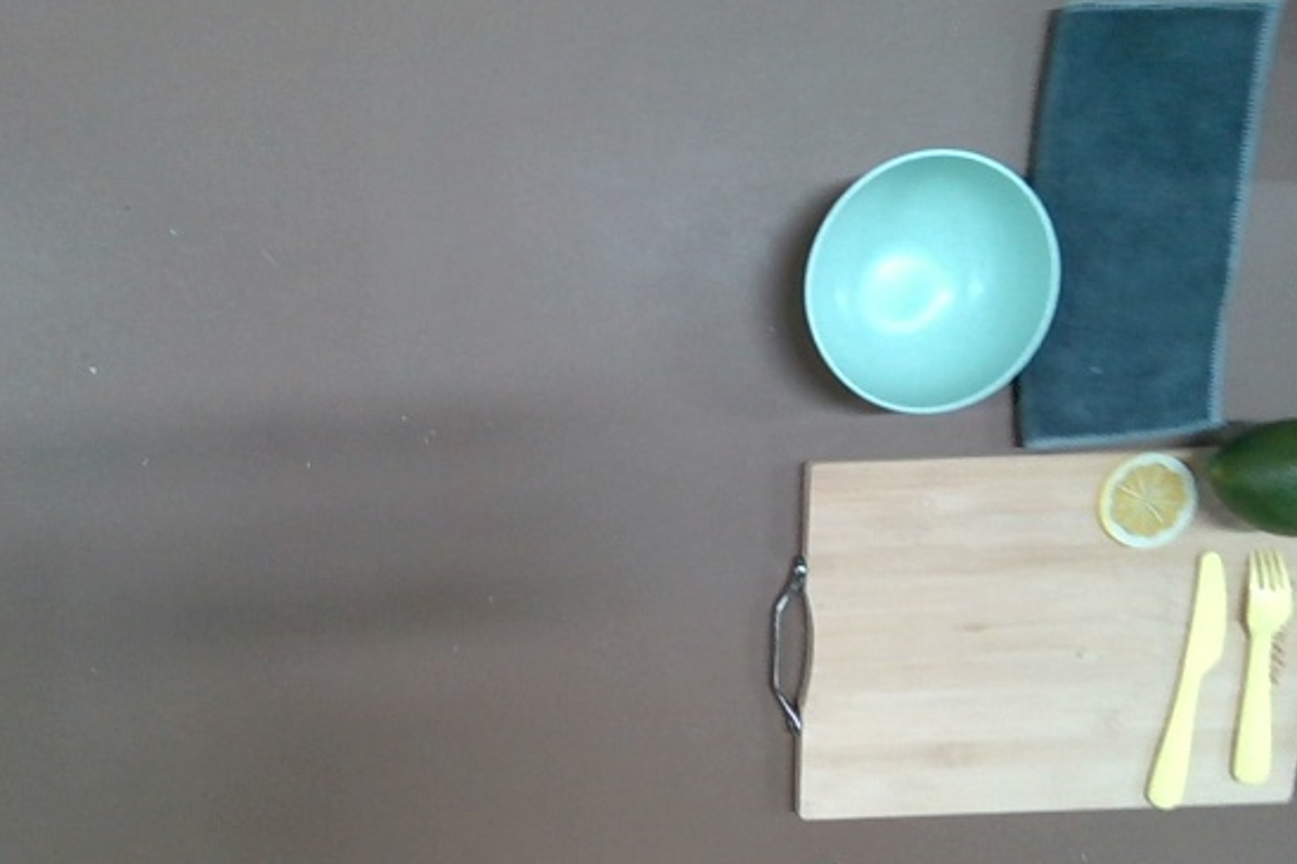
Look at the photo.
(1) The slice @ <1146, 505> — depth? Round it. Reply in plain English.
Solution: The slice @ <1146, 505> sits about 54 centimetres away.
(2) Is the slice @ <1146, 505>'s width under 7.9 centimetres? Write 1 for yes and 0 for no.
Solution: 1
